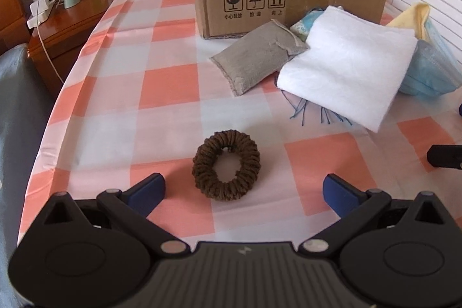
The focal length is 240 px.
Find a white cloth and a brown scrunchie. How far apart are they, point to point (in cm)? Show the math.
White cloth: at (352, 69), depth ~ 17.9 cm
Brown scrunchie: at (237, 142), depth ~ 15.8 cm
Difference across the image ~ 10.7 cm
Depth difference = 17.9 - 15.8 = 2.1 cm
Distance = sqrt(difference across the image**2 + depth difference**2) = sqrt(10.7**2 + 2.1**2) = 10.9 cm
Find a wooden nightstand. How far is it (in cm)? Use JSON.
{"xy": [67, 28], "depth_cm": 45.2}
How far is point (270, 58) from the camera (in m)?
0.21
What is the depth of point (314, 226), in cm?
13.3
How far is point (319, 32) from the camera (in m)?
0.21
